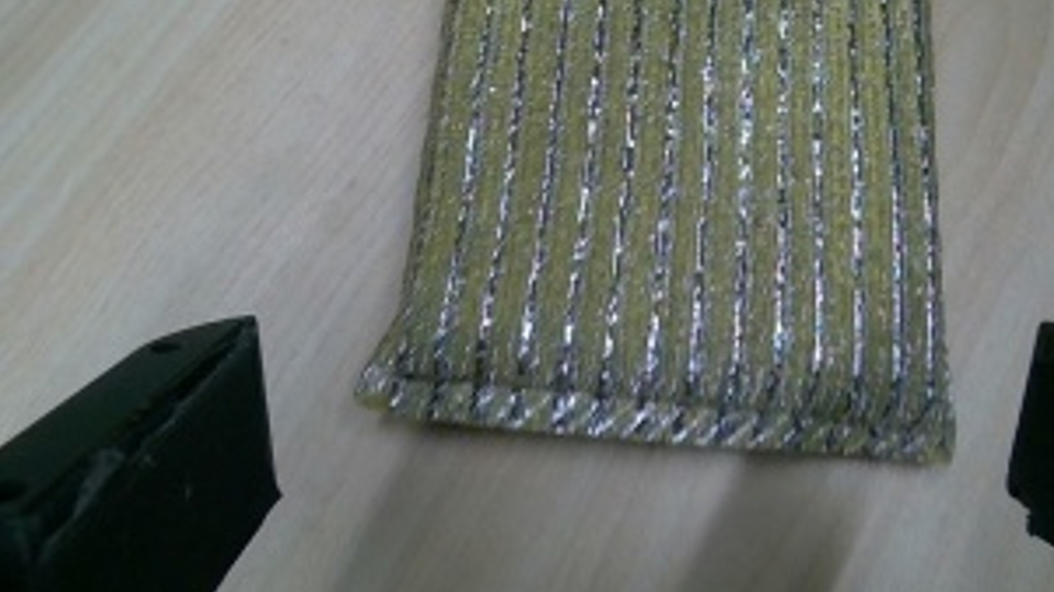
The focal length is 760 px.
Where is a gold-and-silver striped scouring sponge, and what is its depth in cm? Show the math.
Position in the image: (677, 267)
Edges: (425, 173), (933, 173)
Size in the image = 933 − 425 = 508 px
Physical size ≈ 9.3 cm
Depth = focal length × physical size ÷ size in the image = 760 × 9.3 ÷ 508 = 13.9 cm
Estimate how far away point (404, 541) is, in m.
0.12
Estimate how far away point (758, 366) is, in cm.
12.4
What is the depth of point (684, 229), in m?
0.13
